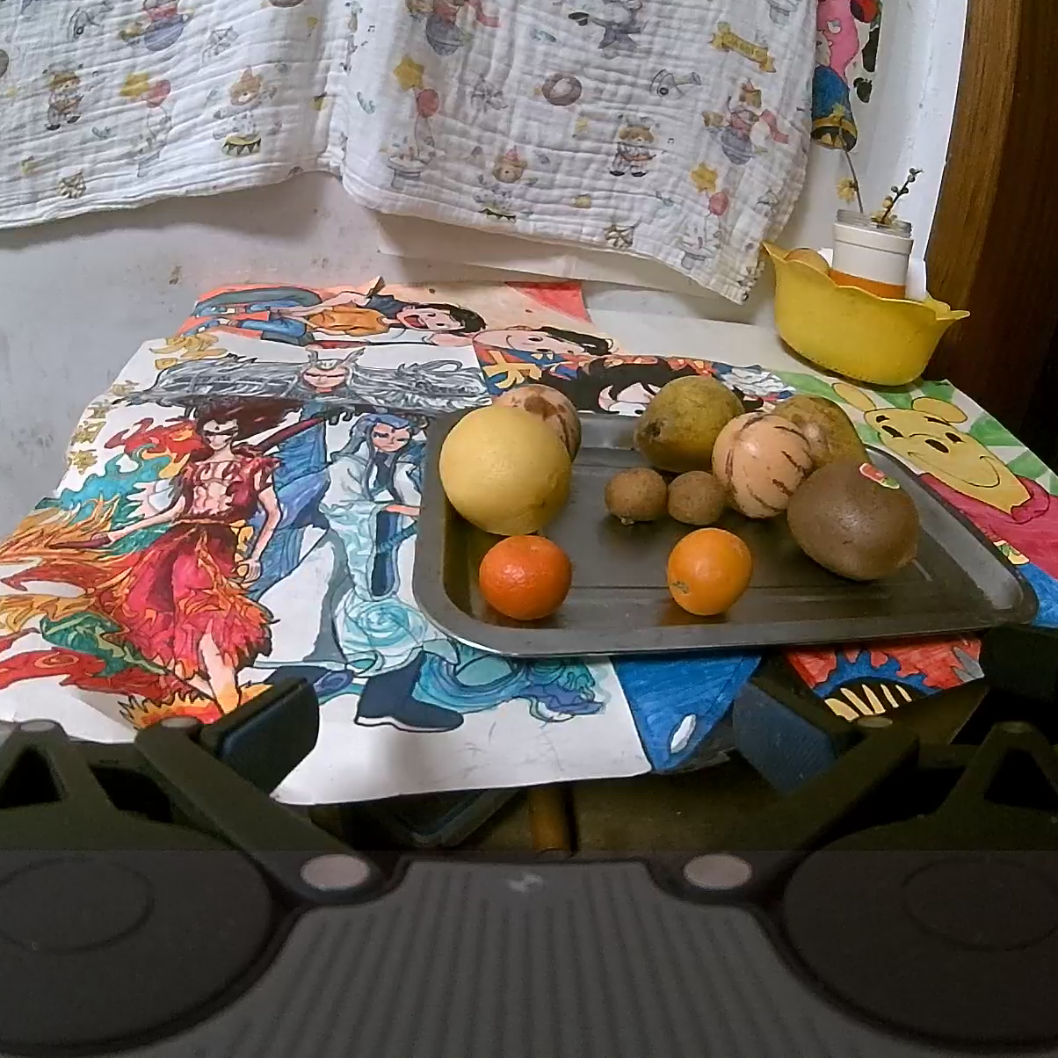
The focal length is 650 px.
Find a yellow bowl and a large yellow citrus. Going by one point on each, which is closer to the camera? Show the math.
Yellow bowl: at (855, 329), depth ~ 52.4 cm
Large yellow citrus: at (505, 470), depth ~ 26.3 cm
Depths: 26.3 < 52.4
Closer: large yellow citrus
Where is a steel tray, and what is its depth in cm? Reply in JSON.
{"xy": [960, 549], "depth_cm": 31.0}
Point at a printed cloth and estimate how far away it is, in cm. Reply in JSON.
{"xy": [345, 66], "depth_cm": 43.7}
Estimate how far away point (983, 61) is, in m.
0.44
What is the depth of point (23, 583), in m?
0.20
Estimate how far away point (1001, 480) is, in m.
0.44
